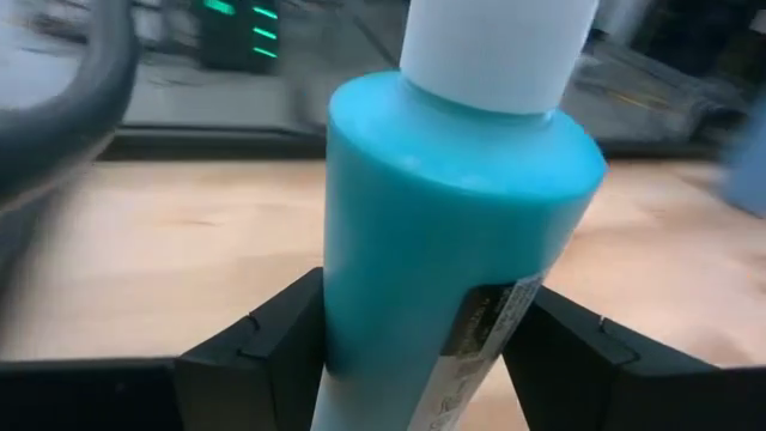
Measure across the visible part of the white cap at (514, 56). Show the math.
Physical size ≈ 2.5 cm
Edges: (401, 56), (577, 56)
Size in the image = 577 - 401 = 176 px
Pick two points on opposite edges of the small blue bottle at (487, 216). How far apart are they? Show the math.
Physical size ≈ 4.1 cm
Edges: (326, 208), (577, 221)
Size in the image = √((577 - 326)² + (221 - 208)²) = 251 px
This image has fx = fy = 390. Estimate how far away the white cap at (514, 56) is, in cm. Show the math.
Depth = focal length · physical size / size in the image = 390 · 2.5 / 176 = 5.5 cm
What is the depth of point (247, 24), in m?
2.340
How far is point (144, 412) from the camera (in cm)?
3.5
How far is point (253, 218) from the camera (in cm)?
23.4
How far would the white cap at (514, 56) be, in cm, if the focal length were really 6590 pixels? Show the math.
Depth = focal length · physical size / size in the image = 6590 · 2.5 / 176 = 93.6 cm
